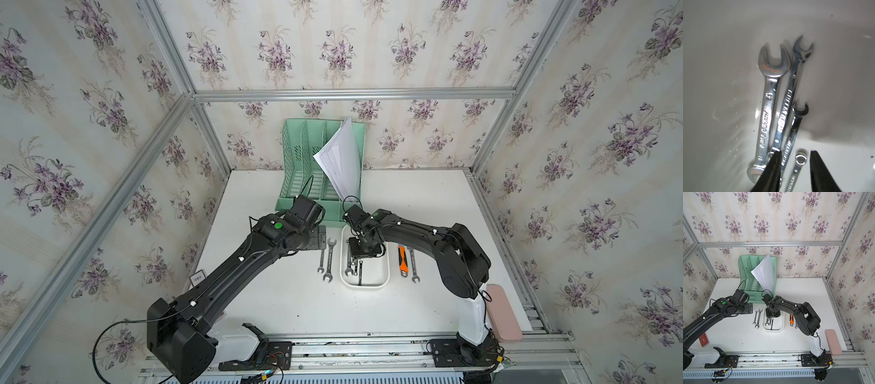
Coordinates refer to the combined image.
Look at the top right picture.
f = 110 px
<question>lateral/vertical alignment correction for the long combination wrench at (x=789, y=93)
A. left: 0.00m, then up: 0.05m
B. left: 0.00m, then down: 0.05m</question>
<answer>A. left: 0.00m, then up: 0.05m</answer>
<question>what's the forward distance to the shorter combination wrench at (x=796, y=128) from the fingertips along the gripper's pointing direction
No need to be exact.</question>
<answer>0.02m</answer>
<question>Determine the lateral and vertical displacement of the end effector required to align it with the broad open-ended wrench at (x=767, y=106) in the gripper's frame.
A. left: 0.02m, then down: 0.03m
B. right: 0.02m, then up: 0.03m
C. right: 0.02m, then down: 0.03m
D. left: 0.02m, then up: 0.03m</question>
<answer>D. left: 0.02m, then up: 0.03m</answer>
<question>Is the broad open-ended wrench at (x=767, y=106) beyond where the jaws end up after a 0.01m advance along their pointing direction?
A. Yes
B. No</question>
<answer>A. Yes</answer>
<question>Which way in the onboard image, up or down, gets the tool pointing at the shorter combination wrench at (x=796, y=128)?
A. up
B. down</question>
<answer>A. up</answer>
